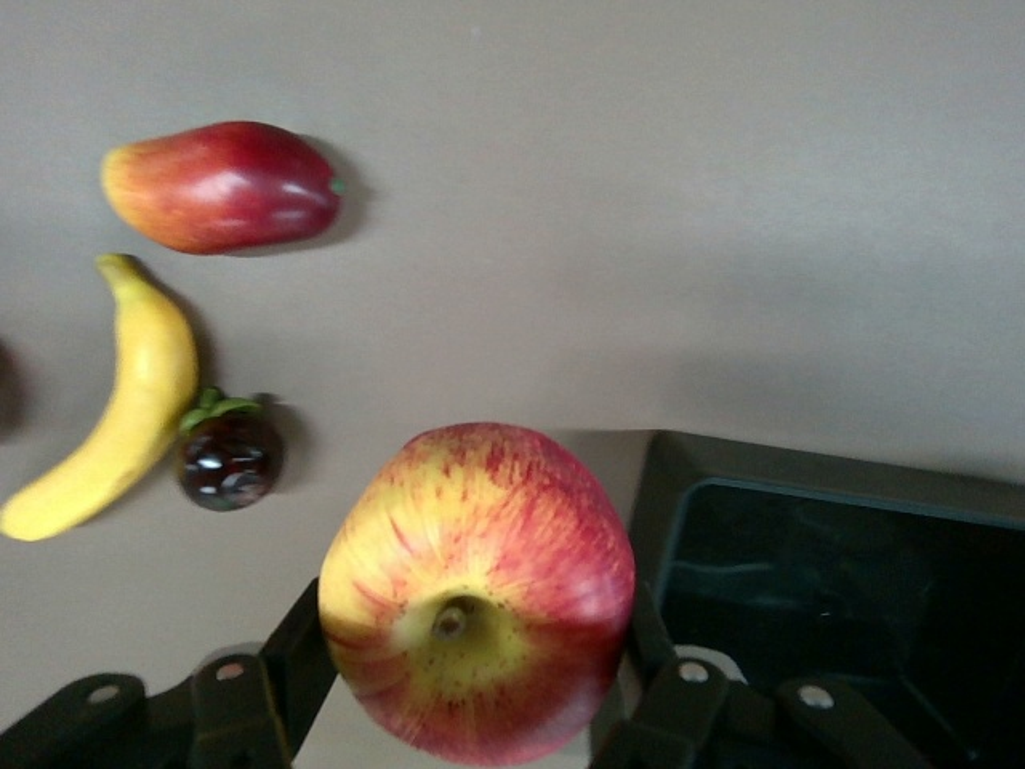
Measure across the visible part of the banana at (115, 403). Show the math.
Actual size ≈ 15.7 cm
Edge pixels: (68, 528), (159, 290)
Size in the image = √((159 - 68)² + (528 - 290)²) = 255 px
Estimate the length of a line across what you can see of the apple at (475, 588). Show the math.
Actual size ≈ 6.4 cm
Edge pixels: (344, 519), (617, 663)
Size in the image = √((617 - 344)² + (663 - 519)²) = 309 px
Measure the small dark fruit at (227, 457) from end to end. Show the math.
Actual size ≈ 6.5 cm
Edge pixels: (211, 508), (246, 400)
Size in the image = √((246 - 211)² + (508 - 400)²) = 114 px
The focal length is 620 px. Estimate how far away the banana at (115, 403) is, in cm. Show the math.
Depth = focal length · actual size / size in the image = 620 · 15.7 / 255 = 38.2 cm
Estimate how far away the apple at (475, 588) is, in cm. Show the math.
Depth = focal length · actual size / size in the image = 620 · 6.4 / 309 = 12.8 cm
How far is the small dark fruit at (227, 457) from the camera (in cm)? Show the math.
Depth = focal length · actual size / size in the image = 620 · 6.5 / 114 = 35.4 cm
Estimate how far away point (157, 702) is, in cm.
11.0
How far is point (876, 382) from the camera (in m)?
0.394
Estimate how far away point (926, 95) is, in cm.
35.1
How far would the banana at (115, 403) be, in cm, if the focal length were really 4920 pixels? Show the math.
Depth = focal length · actual size / size in the image = 4920 · 15.7 / 255 = 302.9 cm
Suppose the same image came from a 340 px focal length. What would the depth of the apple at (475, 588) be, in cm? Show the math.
Depth = focal length · actual size / size in the image = 340 · 6.4 / 309 = 7.0 cm
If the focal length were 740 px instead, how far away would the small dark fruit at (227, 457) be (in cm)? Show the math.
Depth = focal length · actual size / size in the image = 740 · 6.5 / 114 = 42.2 cm
